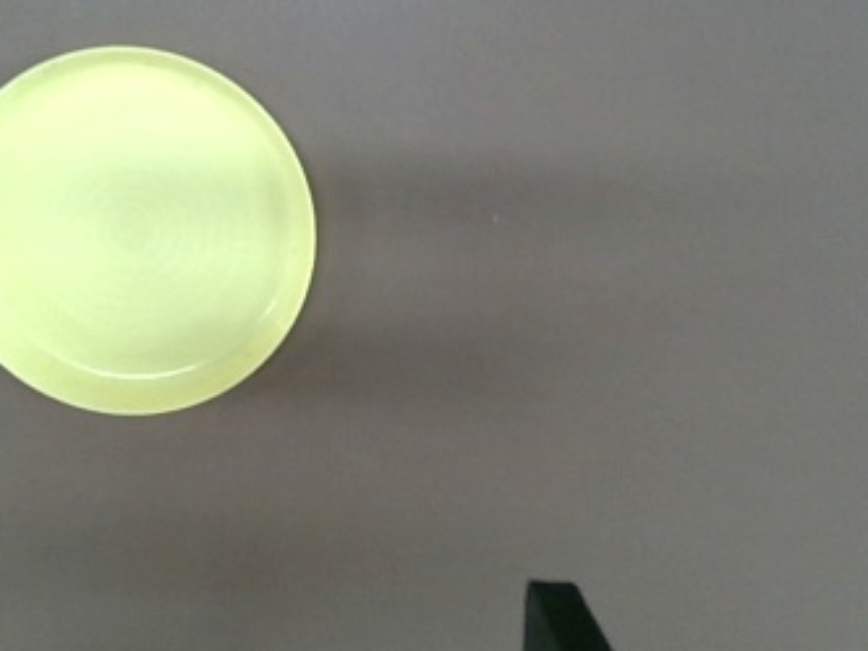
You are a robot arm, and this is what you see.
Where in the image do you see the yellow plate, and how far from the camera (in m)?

[126, 231], 0.51 metres

